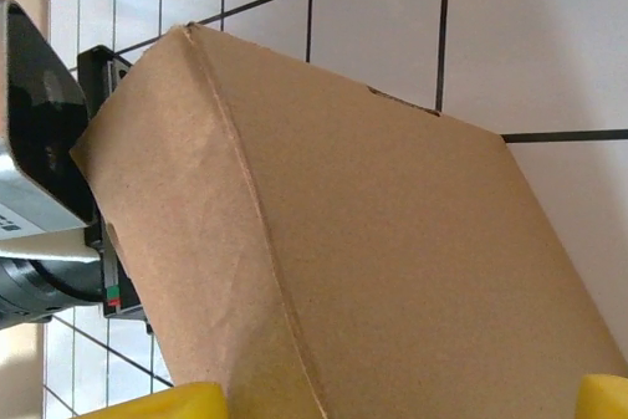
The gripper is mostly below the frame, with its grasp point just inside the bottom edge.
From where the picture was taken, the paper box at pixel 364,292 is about 9.7 centimetres away.
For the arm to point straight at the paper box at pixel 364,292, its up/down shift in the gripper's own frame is 1.6 centimetres up.
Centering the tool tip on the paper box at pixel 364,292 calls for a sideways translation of 0.7 centimetres left.
